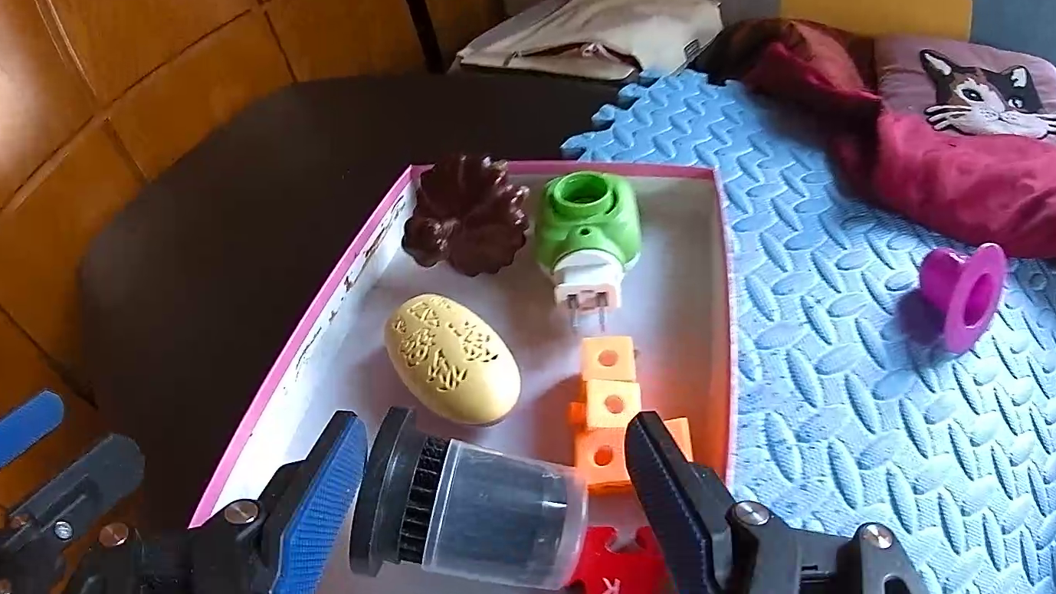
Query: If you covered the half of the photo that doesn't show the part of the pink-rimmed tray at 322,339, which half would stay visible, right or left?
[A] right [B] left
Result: B
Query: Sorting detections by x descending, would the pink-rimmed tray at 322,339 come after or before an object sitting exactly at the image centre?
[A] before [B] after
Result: B
